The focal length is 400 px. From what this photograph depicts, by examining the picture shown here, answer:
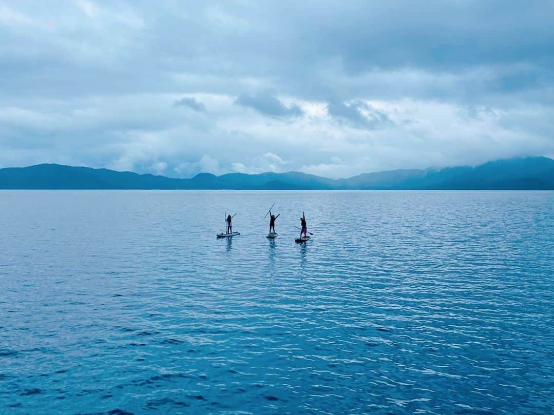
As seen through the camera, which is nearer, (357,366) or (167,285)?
(357,366)

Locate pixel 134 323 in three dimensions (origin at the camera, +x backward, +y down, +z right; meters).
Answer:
(-25.78, 7.58, -9.26)

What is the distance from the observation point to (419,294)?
32.7 meters

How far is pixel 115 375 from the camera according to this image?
19156mm

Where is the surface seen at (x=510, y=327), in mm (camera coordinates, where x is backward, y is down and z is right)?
(-25065, 7596, 14706)

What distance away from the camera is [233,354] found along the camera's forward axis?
21.5 meters

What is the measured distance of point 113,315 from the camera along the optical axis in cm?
2735

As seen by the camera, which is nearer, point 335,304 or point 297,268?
point 335,304

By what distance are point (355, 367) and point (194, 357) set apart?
8398 mm

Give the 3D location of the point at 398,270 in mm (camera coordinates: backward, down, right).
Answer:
(-42145, 6670, 12849)

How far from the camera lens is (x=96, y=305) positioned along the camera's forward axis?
2960 centimetres

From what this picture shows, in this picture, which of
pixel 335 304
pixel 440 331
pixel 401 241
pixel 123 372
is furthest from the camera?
pixel 401 241

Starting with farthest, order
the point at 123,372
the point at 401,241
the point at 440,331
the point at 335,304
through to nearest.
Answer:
the point at 401,241
the point at 335,304
the point at 440,331
the point at 123,372

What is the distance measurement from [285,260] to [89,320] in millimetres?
25818

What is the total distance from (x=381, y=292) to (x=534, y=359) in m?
13.4

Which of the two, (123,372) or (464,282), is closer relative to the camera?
(123,372)

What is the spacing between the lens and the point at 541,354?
2121cm

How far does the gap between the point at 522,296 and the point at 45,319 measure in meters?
35.5

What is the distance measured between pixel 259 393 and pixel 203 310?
11.8 meters

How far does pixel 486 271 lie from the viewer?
41327 millimetres

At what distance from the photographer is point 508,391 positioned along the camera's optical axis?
1769cm

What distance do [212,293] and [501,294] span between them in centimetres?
2374

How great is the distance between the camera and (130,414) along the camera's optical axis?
16123 mm
